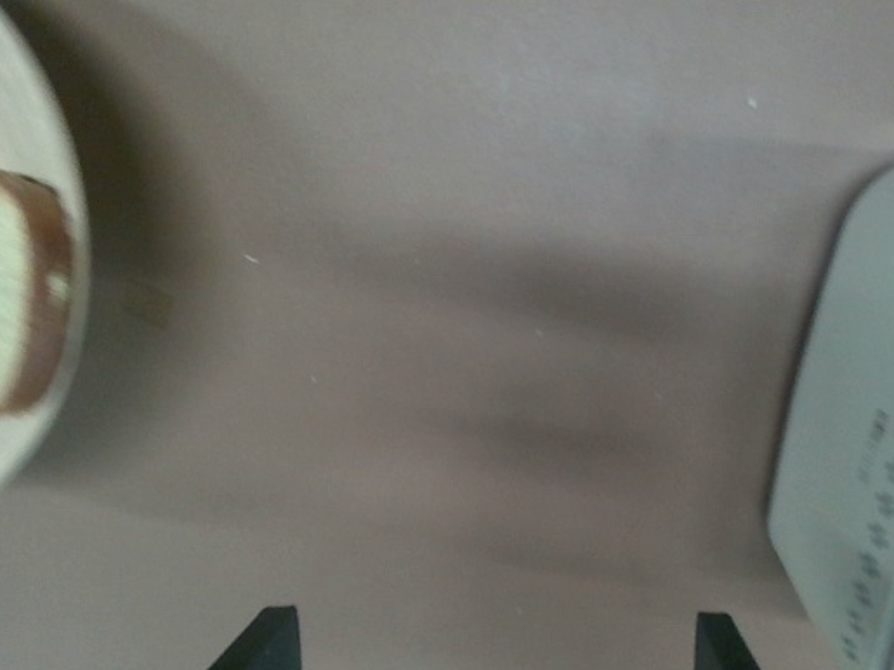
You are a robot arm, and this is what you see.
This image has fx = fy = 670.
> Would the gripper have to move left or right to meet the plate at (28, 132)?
left
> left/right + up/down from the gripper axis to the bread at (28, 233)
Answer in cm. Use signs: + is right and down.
[-24.6, -11.4]
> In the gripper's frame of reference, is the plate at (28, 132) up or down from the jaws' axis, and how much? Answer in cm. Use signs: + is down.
-16.9
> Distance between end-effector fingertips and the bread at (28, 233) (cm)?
32.8
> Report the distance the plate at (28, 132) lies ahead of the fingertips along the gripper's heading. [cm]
21.0
